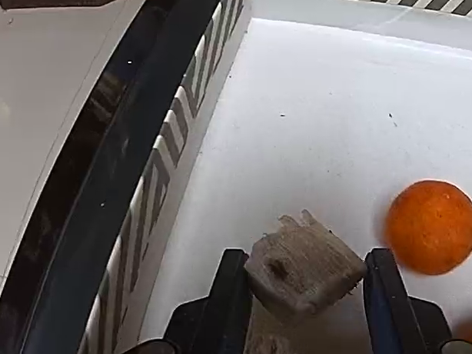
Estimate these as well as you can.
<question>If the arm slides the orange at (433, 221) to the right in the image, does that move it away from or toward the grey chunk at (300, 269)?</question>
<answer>away from</answer>
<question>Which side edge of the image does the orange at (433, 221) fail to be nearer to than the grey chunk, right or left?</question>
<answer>left</answer>
